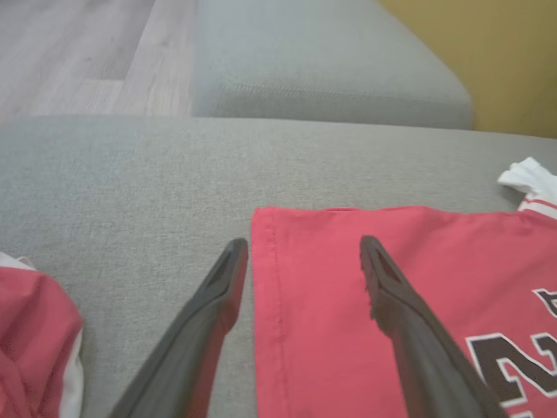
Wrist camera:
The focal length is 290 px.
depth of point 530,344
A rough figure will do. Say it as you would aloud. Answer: Eighteen centimetres.
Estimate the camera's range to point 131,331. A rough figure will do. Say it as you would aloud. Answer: Seventeen centimetres.
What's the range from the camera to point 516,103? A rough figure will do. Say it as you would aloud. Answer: Fifty-four centimetres.
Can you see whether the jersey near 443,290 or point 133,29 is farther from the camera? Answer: Point 133,29.
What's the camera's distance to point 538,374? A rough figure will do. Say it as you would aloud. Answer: Seventeen centimetres.
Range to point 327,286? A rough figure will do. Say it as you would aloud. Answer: Nineteen centimetres.
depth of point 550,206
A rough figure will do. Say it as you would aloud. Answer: Twenty-five centimetres.
